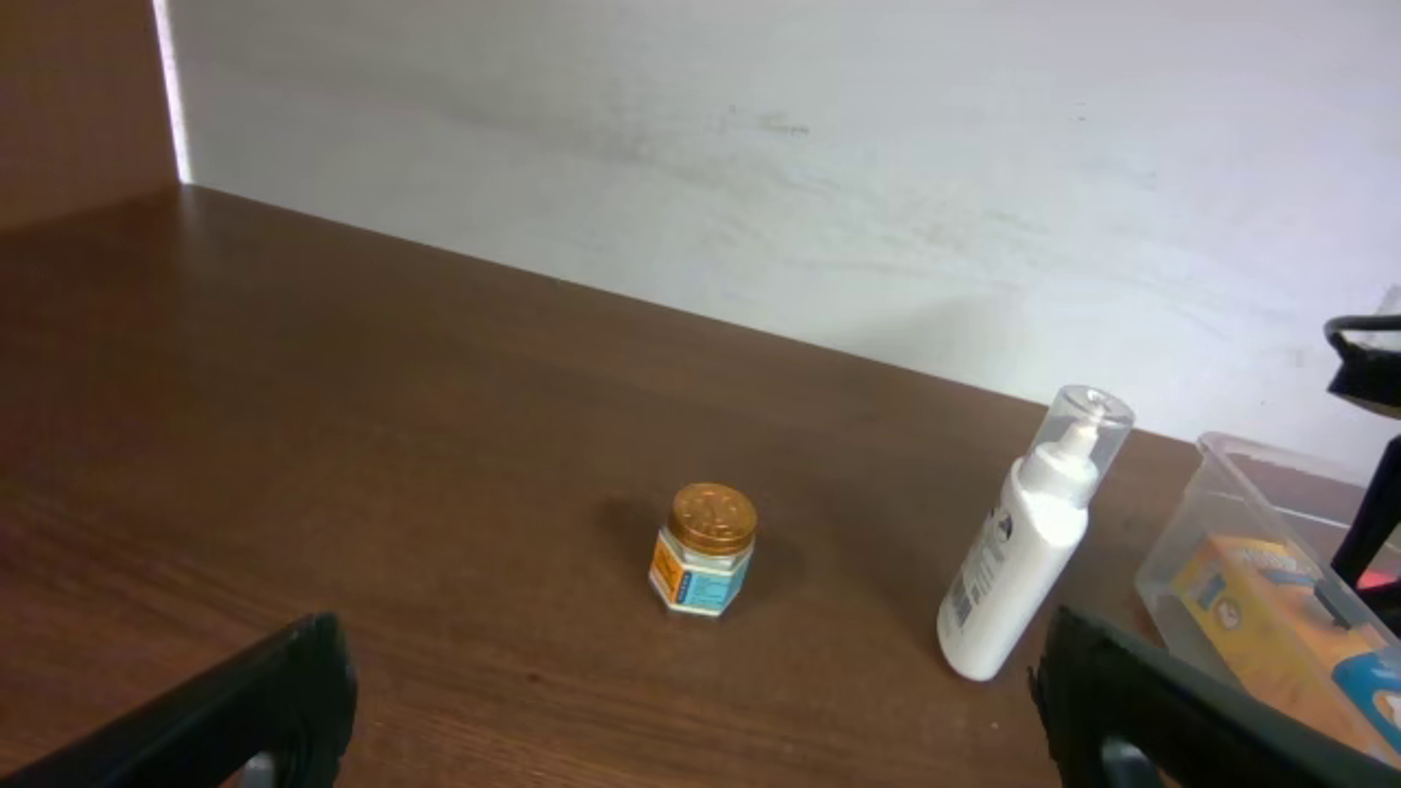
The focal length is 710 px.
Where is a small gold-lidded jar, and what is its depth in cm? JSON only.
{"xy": [703, 550], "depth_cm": 30.2}
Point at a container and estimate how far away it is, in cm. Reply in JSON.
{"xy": [1261, 620], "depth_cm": 30.5}
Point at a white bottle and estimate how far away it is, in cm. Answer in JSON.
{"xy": [1034, 526], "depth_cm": 28.1}
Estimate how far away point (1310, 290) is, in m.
0.546
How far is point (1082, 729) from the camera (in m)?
0.085
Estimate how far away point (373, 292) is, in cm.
54.6
